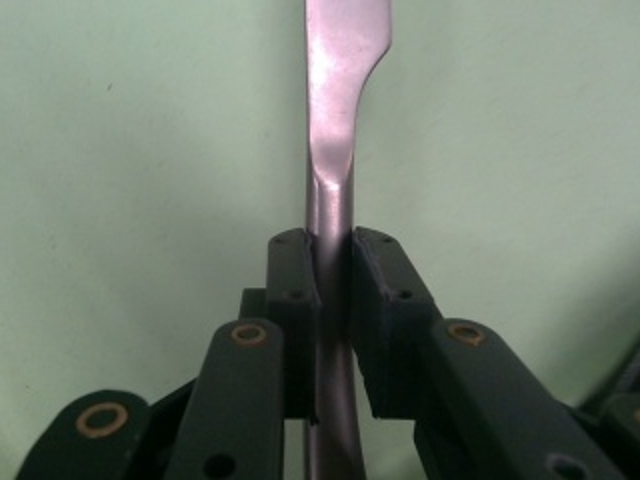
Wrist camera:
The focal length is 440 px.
the surface at x=83, y=157 depth: 13.9 cm
distance from camera to the surface at x=223, y=25: 13.6 cm
spatial distance the surface at x=223, y=25 to the surface at x=177, y=25: 1.6 cm
depth difference (the surface at x=177, y=25 farther than the surface at x=357, y=273): 4.2 cm
camera-to-surface at x=539, y=265 distance: 12.7 cm
measured depth of the surface at x=181, y=37: 13.7 cm
range the surface at x=539, y=265 to the surface at x=83, y=157: 14.5 cm
